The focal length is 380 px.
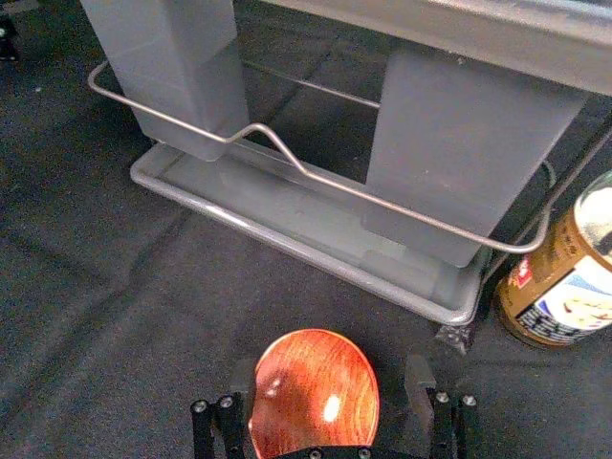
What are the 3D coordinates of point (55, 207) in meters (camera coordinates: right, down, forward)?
(-0.171, -0.015, 0.257)

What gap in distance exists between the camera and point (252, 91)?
33.3cm

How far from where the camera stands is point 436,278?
8.55 inches

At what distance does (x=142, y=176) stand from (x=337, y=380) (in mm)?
177

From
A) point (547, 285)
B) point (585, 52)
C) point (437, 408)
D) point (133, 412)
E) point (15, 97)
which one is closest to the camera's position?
point (585, 52)

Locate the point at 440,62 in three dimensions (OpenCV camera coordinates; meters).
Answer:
(0.041, -0.051, 0.113)

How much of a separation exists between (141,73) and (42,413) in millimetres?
181

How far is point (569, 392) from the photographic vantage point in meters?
0.194

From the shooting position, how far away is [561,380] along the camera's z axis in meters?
0.197

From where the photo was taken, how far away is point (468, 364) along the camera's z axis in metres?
0.201

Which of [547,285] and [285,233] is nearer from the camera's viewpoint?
[547,285]

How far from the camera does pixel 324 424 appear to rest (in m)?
0.169

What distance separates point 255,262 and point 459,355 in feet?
0.418

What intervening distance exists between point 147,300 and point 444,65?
19.6 cm

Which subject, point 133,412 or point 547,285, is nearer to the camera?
point 547,285

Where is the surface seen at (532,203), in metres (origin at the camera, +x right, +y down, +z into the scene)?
(0.160, -0.019, 0.263)

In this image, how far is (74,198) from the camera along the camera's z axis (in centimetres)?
26.1

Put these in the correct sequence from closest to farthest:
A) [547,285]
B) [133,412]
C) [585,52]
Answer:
[585,52] < [547,285] < [133,412]

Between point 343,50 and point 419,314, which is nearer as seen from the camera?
point 419,314

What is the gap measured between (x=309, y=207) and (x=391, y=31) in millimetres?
150

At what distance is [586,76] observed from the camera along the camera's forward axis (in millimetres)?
90

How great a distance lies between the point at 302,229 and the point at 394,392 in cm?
10.7

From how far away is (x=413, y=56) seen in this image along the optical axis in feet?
0.380
